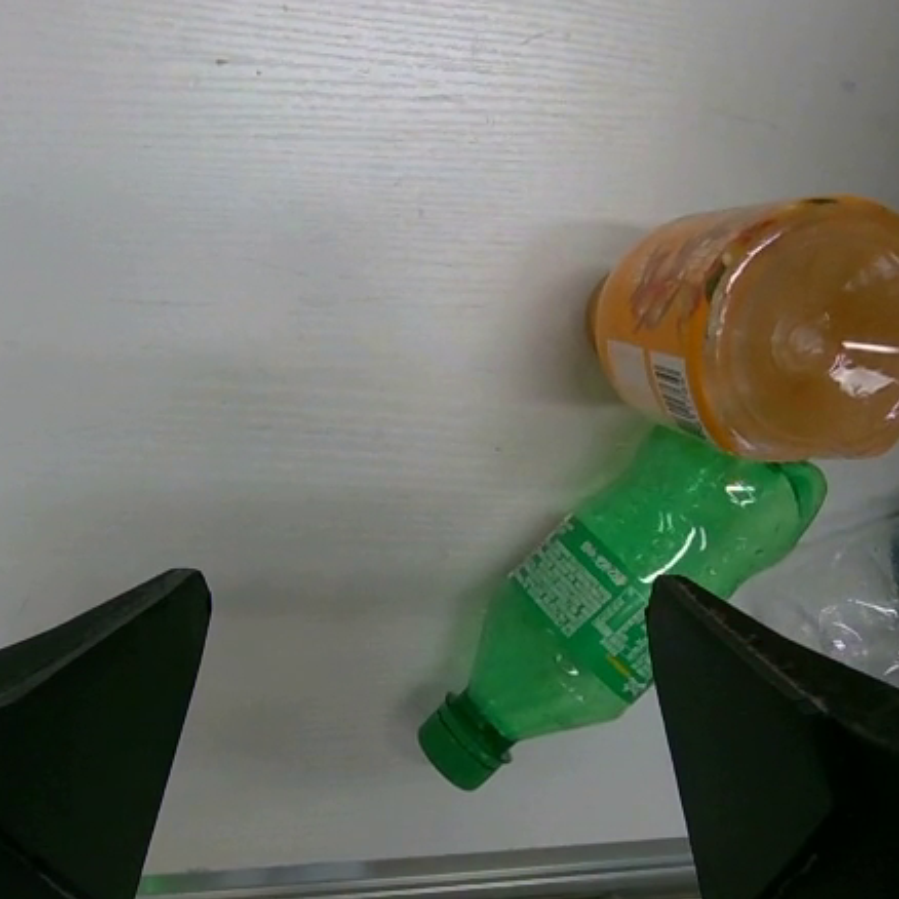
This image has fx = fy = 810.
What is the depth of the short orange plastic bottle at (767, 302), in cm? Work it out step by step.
True size ≈ 5.6 cm
Opposite edges: (763, 207), (775, 461)
Apparent size = √((775 − 763)² + (461 − 207)²) = 254 px
Distance from the camera = focal length × true size / apparent size = 810 × 5.6 / 254 = 17.9 cm
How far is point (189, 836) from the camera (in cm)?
31.2
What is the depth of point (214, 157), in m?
0.252
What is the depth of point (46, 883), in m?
0.093
